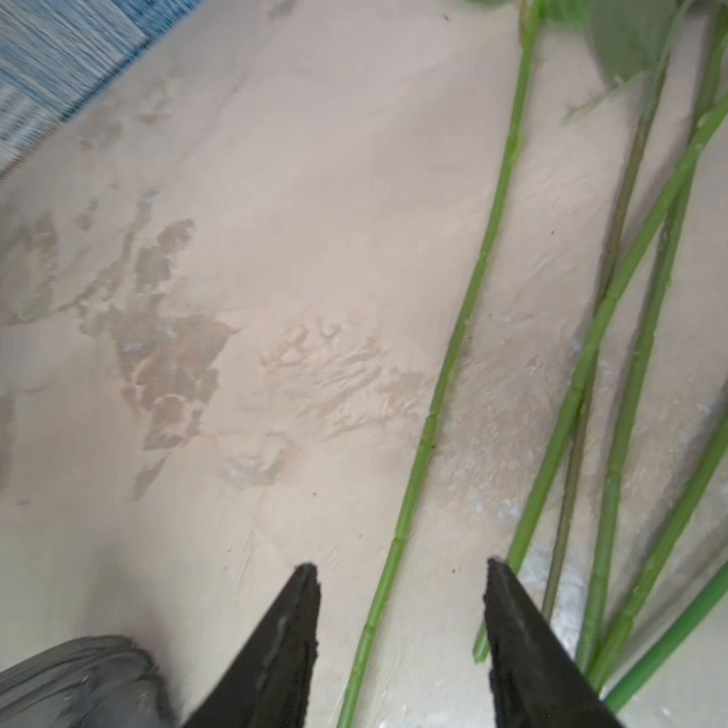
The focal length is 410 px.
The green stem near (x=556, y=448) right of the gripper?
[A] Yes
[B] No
[A] Yes
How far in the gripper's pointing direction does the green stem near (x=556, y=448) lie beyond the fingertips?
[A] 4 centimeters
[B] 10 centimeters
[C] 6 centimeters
[C] 6 centimeters
